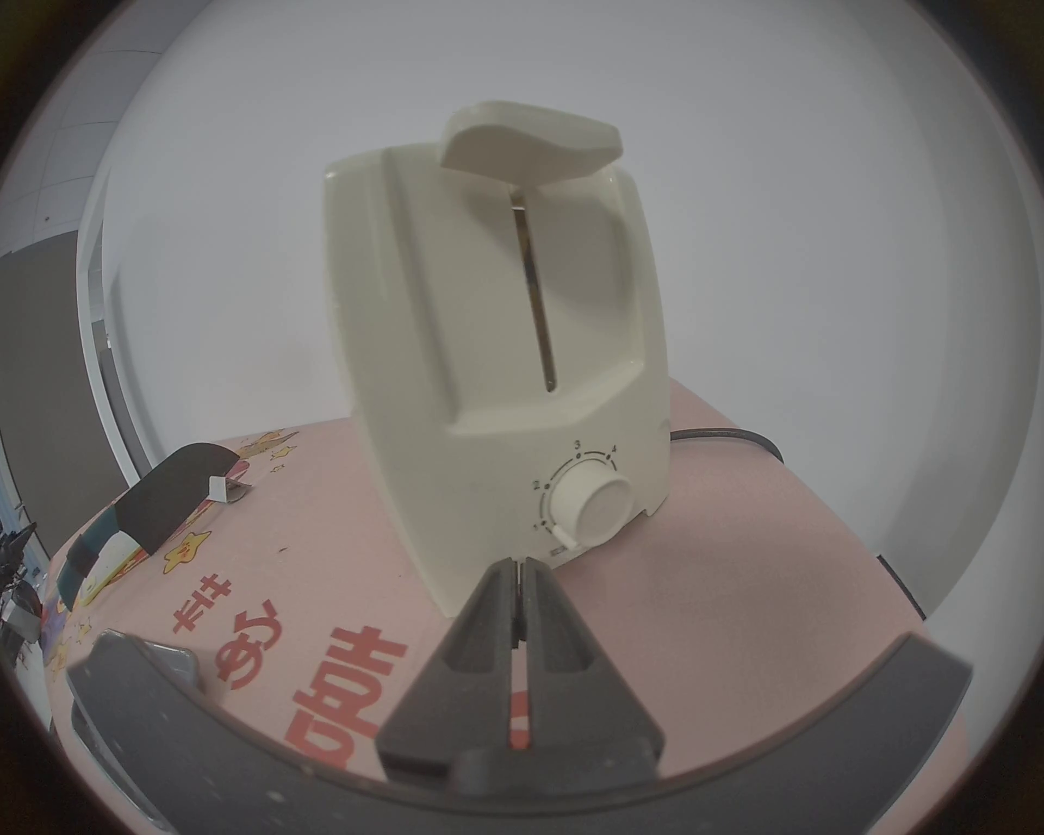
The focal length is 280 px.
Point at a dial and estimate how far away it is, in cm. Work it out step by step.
Position in the image: (589, 509)
Endpoints: (556, 536), (619, 473)
Span in pixels = √((619 − 556)² + (536 − 473)²) = 89 px
True span ≈ 3.0 cm
Distance = focal length × true span ÷ span in pixels = 280 × 3.0 ÷ 89 = 9.4 cm
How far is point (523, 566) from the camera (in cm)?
8.4
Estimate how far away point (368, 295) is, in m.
0.061
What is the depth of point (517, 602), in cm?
7.2
